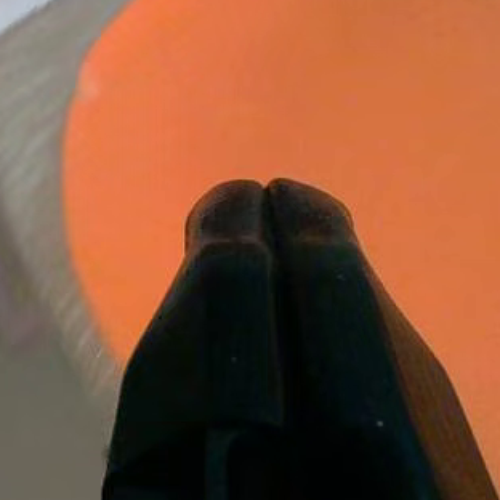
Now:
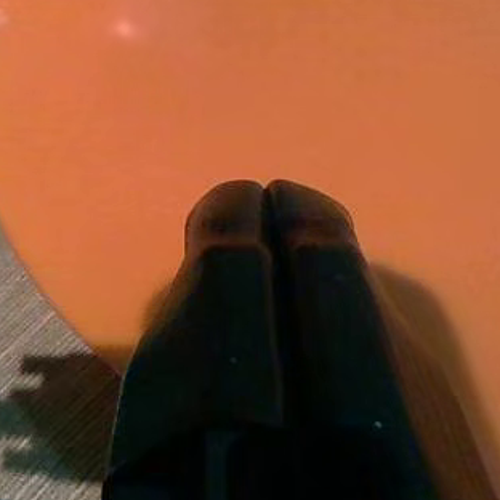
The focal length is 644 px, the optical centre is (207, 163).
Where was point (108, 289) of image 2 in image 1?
hidden
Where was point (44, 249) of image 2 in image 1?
hidden
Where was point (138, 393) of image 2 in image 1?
on the gripper
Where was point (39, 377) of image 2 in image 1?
hidden
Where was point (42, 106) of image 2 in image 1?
[178, 124]
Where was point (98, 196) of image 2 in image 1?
hidden
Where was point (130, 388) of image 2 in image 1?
on the gripper
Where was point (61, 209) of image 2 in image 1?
hidden
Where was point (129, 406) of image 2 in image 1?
on the gripper
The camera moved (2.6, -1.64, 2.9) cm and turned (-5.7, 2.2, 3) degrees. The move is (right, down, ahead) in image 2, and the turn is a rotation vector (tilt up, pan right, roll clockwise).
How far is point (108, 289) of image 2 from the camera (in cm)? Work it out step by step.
Same point in image 1: hidden, so can't triangulate
Depth ~ 13.3 cm
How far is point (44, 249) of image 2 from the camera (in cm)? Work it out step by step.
Same point in image 1: hidden, so can't triangulate
Depth ~ 14.3 cm
